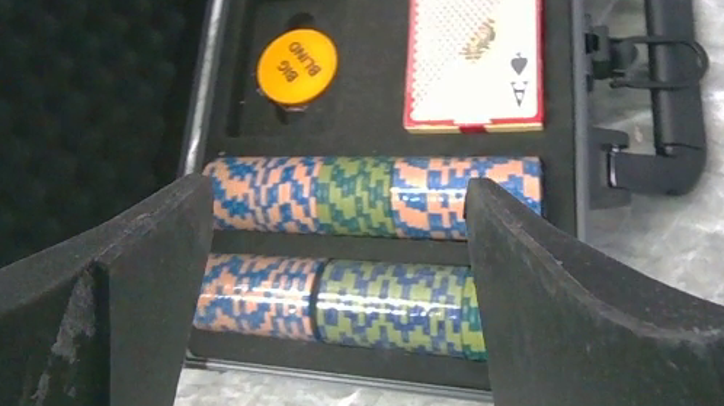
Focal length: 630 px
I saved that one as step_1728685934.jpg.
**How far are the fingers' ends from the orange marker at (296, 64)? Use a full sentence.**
The distance from the fingertips to the orange marker at (296, 64) is 22.7 cm.

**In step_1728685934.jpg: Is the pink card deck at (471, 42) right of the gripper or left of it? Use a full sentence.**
Relative to the end effector, the pink card deck at (471, 42) falls on the right.

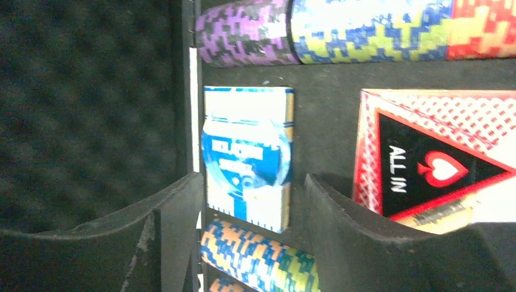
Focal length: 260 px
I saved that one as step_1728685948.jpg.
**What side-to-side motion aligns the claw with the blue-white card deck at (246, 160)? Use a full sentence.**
The TCP must translate sideways to align with the blue-white card deck at (246, 160), by 0.5 cm left.

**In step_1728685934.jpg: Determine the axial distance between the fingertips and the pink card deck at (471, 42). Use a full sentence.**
The along-axis distance from the fingertips to the pink card deck at (471, 42) works out to 14.7 cm.

